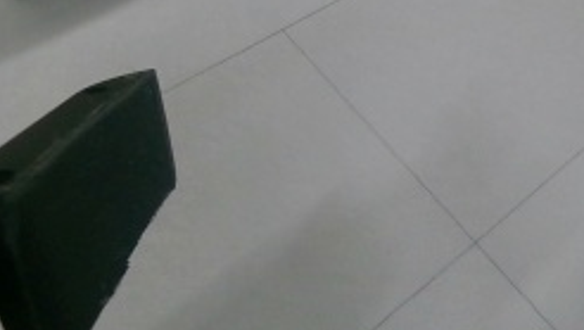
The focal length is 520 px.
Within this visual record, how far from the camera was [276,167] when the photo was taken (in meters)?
0.150

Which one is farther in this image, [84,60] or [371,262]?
[84,60]

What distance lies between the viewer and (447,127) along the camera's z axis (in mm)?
154

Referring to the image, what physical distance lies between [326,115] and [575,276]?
0.085 metres

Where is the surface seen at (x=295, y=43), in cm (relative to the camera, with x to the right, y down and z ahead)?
(0.2, -4.0, 17.0)

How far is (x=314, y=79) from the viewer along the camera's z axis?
0.537 ft

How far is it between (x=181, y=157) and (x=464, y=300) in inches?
3.43

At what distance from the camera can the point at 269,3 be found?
0.179 m

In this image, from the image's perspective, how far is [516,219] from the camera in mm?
140

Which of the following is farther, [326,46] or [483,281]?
[326,46]

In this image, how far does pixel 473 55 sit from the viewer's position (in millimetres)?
165

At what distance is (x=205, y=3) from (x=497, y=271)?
0.418 ft

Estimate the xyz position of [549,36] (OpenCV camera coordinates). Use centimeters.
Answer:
(9.0, -4.5, 16.8)

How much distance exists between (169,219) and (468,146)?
0.088 metres

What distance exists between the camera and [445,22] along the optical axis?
172mm

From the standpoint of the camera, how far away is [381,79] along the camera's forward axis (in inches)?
6.41

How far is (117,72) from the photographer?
0.549ft

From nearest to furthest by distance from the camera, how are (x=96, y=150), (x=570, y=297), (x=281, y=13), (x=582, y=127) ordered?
(x=96, y=150) < (x=570, y=297) < (x=582, y=127) < (x=281, y=13)

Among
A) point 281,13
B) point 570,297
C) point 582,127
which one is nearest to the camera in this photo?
point 570,297

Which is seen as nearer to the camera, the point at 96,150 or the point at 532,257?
the point at 96,150

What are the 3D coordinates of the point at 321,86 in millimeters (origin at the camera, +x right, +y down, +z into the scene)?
(10, -25, 162)

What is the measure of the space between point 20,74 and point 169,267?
80 millimetres

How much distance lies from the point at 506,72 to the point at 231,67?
0.295 ft
